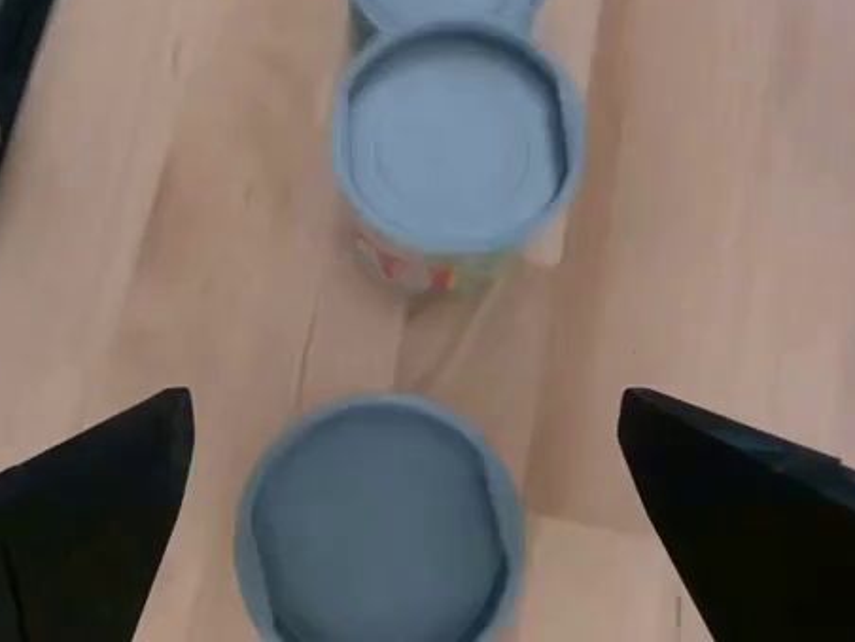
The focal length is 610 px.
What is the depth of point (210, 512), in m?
0.19
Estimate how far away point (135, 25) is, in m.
0.22
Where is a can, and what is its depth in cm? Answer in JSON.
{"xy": [462, 110], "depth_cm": 15.9}
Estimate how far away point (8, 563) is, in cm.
5.8
